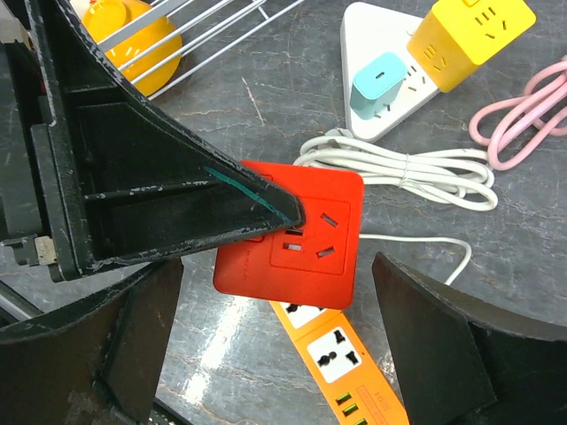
<question>What are the camera-frame x, y, z coordinates of the teal plug, in meters? The axes are x right, y forward, z up.</question>
<answer>0.077, 0.279, 0.105</answer>
